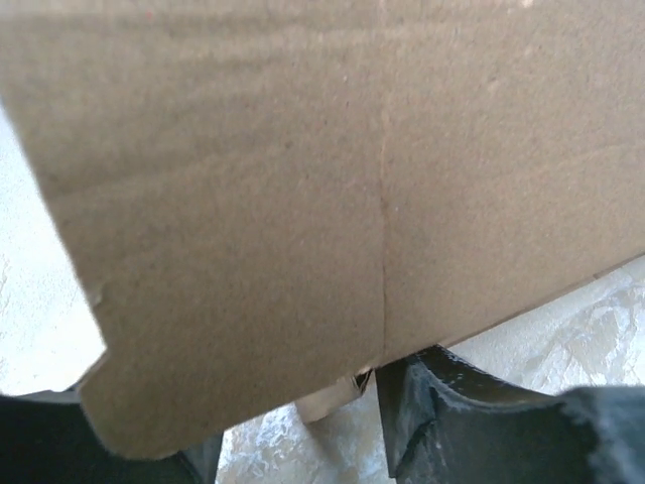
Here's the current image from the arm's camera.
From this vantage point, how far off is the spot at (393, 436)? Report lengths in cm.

11.7 centimeters

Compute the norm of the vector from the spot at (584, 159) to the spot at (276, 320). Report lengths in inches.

3.0 inches

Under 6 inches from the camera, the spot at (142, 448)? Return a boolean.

True

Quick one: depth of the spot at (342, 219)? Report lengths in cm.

6.5 centimeters

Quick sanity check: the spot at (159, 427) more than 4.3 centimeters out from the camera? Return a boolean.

True

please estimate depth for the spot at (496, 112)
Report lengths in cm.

7.0 centimeters

